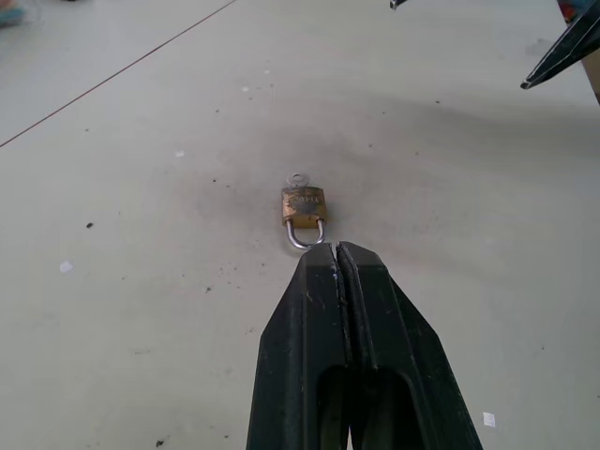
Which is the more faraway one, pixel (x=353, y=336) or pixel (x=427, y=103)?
Pixel (x=427, y=103)

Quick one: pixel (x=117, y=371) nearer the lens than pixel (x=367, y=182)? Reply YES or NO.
YES

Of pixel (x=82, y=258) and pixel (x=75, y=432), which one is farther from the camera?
Pixel (x=82, y=258)

